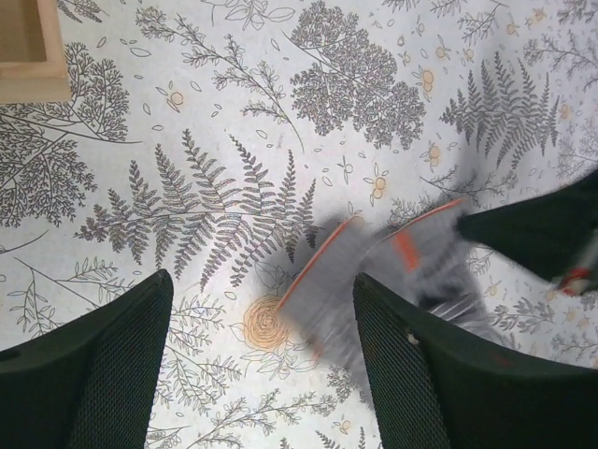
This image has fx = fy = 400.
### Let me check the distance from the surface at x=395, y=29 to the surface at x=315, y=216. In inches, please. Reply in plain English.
It comes to 6.1in.

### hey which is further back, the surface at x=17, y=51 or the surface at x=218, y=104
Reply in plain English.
The surface at x=218, y=104.

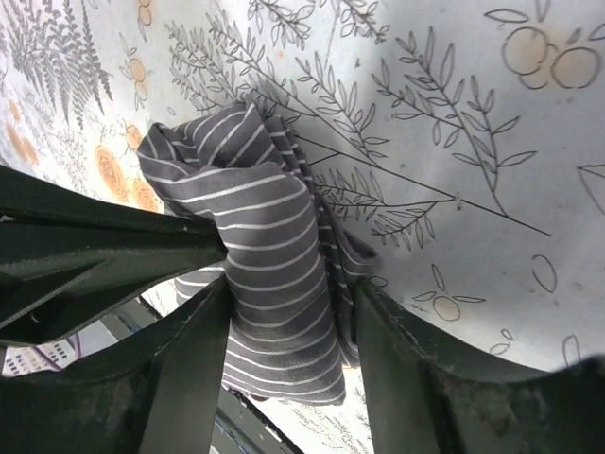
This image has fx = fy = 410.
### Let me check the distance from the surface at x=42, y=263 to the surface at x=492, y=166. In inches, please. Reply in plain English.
It comes to 4.8in.

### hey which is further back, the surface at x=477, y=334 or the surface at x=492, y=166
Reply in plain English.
The surface at x=477, y=334.

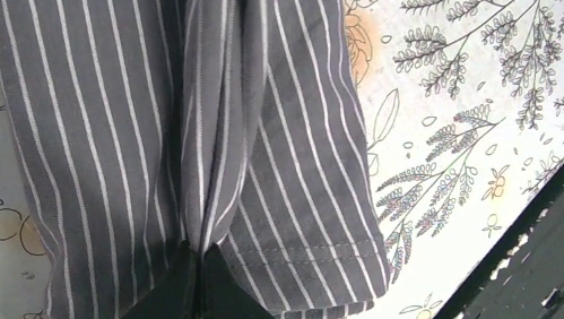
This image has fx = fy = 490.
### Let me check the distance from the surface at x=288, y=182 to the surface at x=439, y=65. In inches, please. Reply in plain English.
It comes to 3.2in.

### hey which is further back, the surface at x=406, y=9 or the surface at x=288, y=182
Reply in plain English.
The surface at x=406, y=9.

